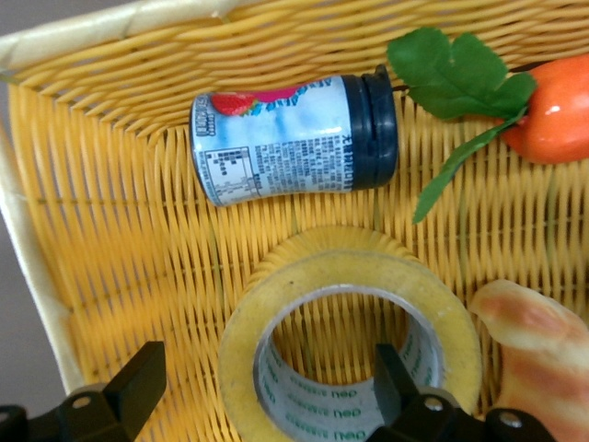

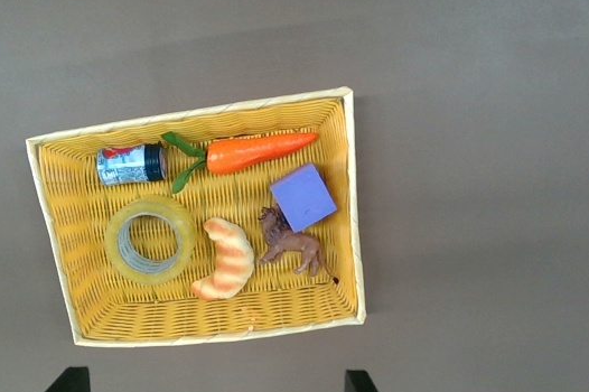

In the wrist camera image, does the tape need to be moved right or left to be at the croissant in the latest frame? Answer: right
